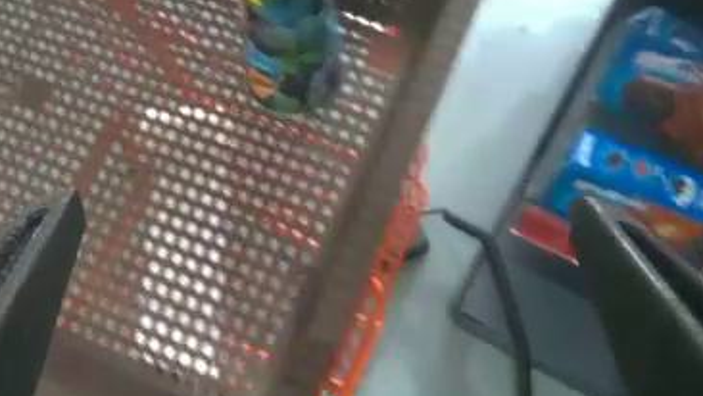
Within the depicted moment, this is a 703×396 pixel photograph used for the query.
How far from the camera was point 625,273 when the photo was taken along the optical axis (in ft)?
0.369

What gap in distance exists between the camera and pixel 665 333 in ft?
0.326

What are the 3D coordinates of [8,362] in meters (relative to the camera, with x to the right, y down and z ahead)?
(-0.051, 0.024, 0.087)

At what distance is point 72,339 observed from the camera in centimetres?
33.4

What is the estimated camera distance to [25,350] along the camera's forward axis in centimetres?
9.4

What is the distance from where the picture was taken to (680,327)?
96 millimetres

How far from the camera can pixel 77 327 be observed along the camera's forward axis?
33.8 cm

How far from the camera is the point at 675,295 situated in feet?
0.334

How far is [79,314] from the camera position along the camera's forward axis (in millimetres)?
341

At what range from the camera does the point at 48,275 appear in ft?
0.346
